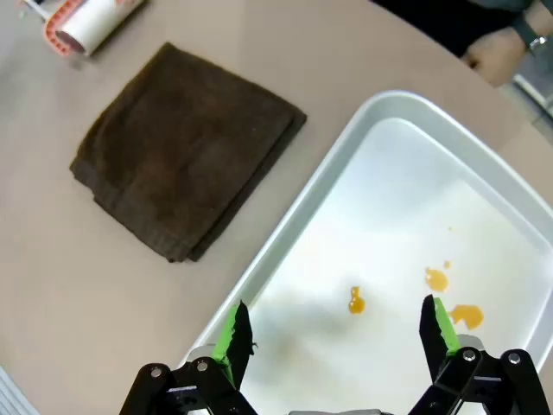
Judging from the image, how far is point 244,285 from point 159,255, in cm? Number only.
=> 8.0
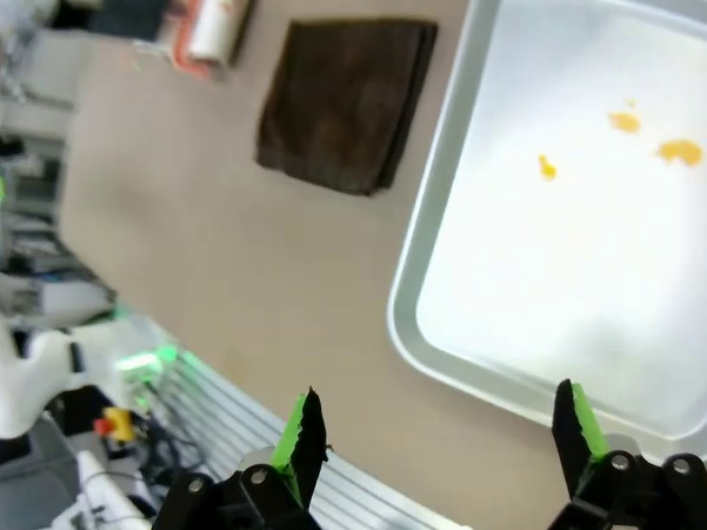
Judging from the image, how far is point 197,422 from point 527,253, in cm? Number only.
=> 64.1
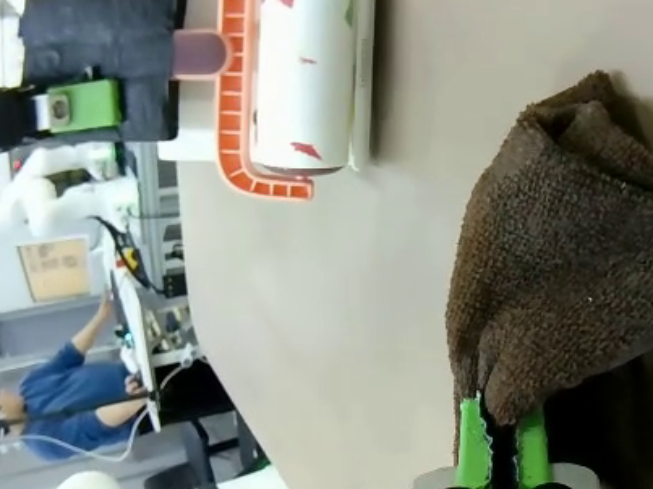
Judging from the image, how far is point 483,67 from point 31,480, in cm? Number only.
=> 421.8
